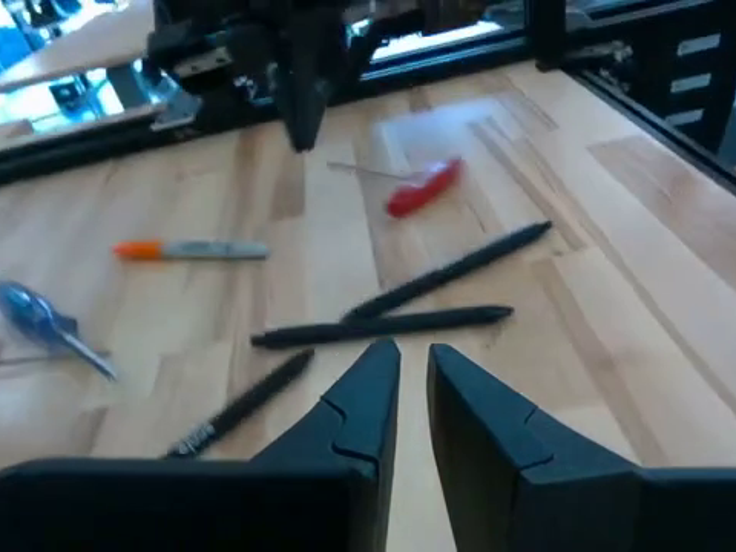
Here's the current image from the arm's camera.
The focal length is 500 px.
I'd like the distance from the camera to the surface at column 417, row 31. [cm]
Answer: ~33.5 cm
I'd like the distance from the camera to the surface at column 577, row 138. [cm]
Answer: ~40.3 cm
I'd like the distance from the camera to the surface at column 405, row 281. [cm]
Answer: ~30.8 cm
I'd like the distance from the camera to the surface at column 34, row 290. [cm]
Answer: ~38.5 cm
I'd like the distance from the camera to the surface at column 209, row 167. [cm]
Answer: ~50.1 cm
I'd like the distance from the camera to the surface at column 443, row 371. [cm]
Answer: ~8.8 cm
